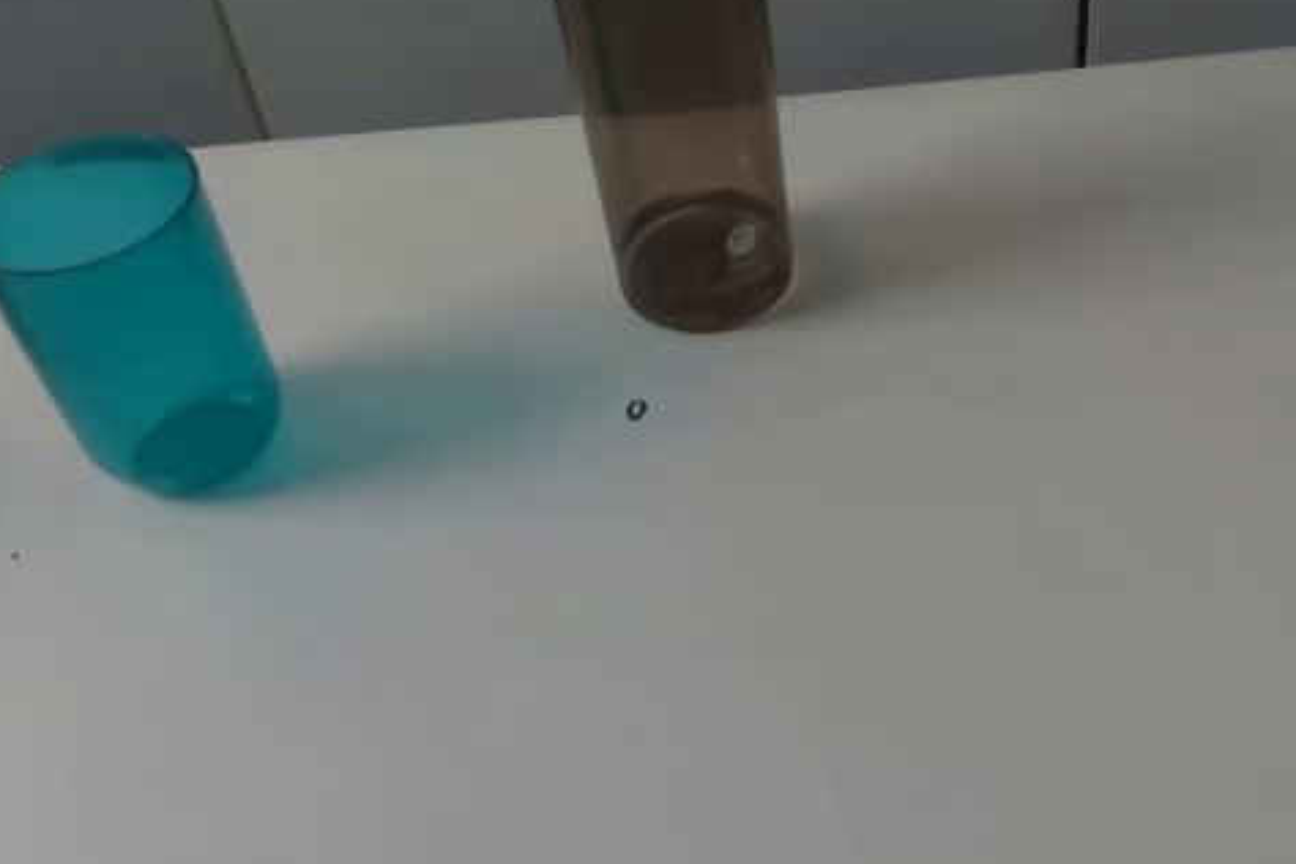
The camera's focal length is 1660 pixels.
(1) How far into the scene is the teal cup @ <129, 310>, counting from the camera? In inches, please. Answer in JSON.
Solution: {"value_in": 15.8}
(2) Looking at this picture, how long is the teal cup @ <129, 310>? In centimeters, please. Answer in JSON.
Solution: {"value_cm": 9.2}
